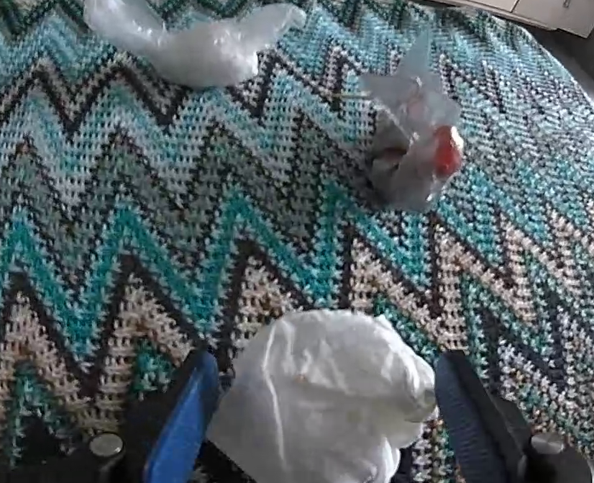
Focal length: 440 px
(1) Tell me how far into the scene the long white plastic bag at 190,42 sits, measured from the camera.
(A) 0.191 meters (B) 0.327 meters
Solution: (A)
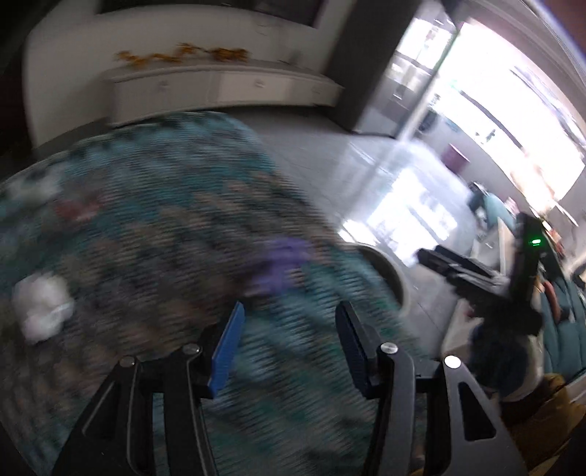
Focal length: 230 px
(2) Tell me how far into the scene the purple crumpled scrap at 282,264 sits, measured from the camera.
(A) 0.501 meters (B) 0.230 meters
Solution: (B)
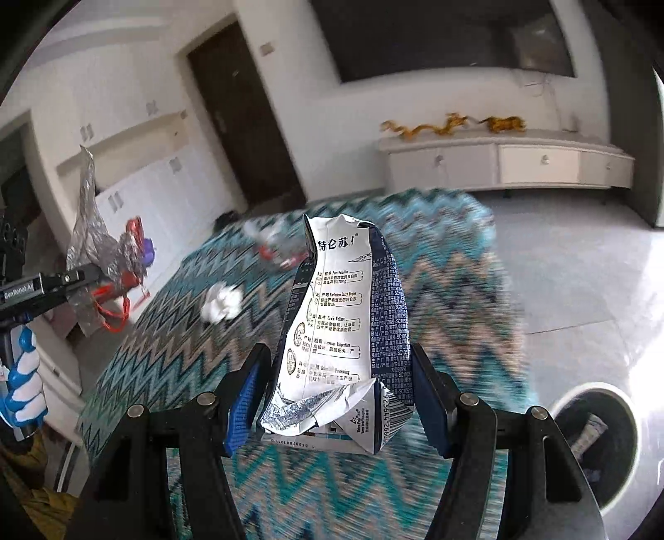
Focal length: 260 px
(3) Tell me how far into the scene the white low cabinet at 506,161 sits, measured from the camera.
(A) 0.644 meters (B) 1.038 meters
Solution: (B)
